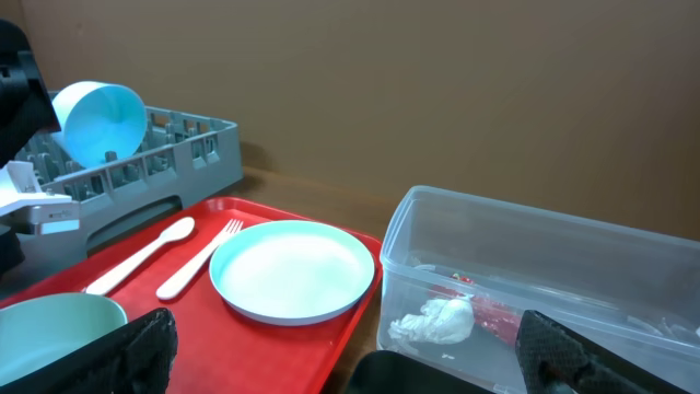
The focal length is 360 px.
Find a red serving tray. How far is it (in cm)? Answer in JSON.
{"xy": [242, 356], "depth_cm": 30.3}
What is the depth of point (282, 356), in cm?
30.8
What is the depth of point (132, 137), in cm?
50.5
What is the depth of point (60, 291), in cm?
35.2
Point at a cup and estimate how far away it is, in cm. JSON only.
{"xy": [101, 108], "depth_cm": 46.2}
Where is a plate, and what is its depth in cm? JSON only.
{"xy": [292, 267], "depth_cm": 42.0}
